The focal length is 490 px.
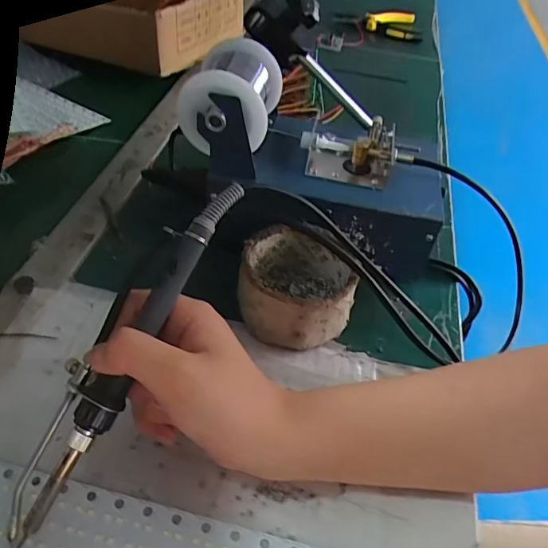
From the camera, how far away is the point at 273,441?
248 mm

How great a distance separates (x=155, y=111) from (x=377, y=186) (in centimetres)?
28.8

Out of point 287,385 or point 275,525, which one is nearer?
point 275,525

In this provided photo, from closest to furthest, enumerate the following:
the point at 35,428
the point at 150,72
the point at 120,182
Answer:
1. the point at 35,428
2. the point at 120,182
3. the point at 150,72

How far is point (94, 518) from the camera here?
0.26 metres

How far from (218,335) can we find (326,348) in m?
0.11

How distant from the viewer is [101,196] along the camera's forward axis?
0.44 meters

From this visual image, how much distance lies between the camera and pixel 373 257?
1.287 ft

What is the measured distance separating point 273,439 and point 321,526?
63 mm

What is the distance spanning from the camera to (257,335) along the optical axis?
35.2 centimetres

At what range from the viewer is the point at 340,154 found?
400 mm

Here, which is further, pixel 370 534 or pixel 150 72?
pixel 150 72

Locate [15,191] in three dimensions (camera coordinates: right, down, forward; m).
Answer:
(-0.256, -0.082, 0.489)

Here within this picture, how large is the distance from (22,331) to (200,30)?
44.0cm

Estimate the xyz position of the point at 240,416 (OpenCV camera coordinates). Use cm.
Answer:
(-1.7, 7.0, 24.2)

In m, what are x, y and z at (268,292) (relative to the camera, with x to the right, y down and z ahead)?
(-0.004, 0.012, 0.320)

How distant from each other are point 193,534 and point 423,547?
0.12m

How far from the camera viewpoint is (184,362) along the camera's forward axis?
0.24m

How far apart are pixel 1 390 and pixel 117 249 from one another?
5.39 inches

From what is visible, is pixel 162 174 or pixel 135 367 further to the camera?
pixel 162 174

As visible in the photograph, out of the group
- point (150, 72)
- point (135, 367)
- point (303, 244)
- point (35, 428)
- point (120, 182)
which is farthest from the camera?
point (150, 72)

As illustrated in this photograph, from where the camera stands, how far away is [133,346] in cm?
23.1

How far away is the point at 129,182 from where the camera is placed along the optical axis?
45.2cm
